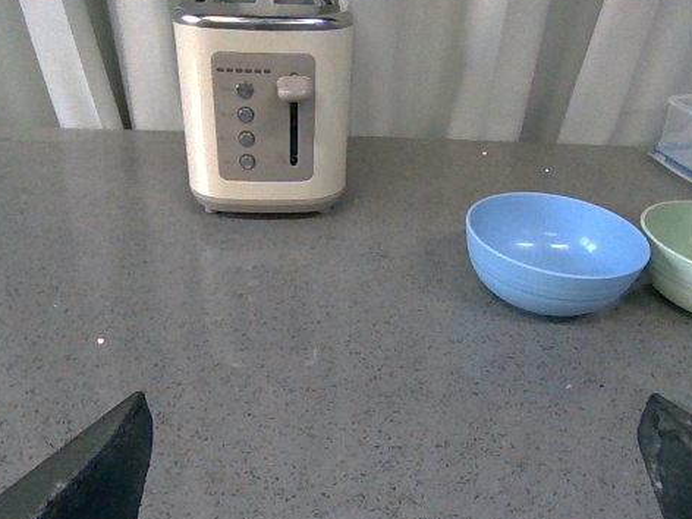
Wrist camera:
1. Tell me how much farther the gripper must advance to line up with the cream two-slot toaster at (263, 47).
Approx. 42.0 centimetres.
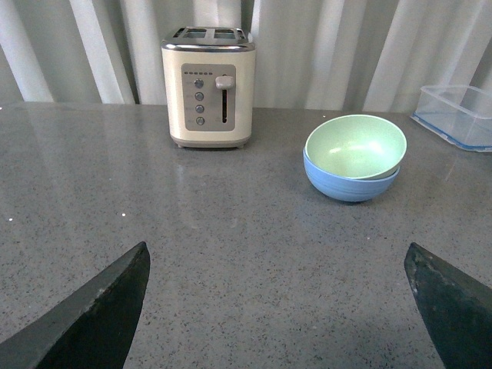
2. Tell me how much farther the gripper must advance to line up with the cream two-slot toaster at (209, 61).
Approx. 42.2 centimetres.
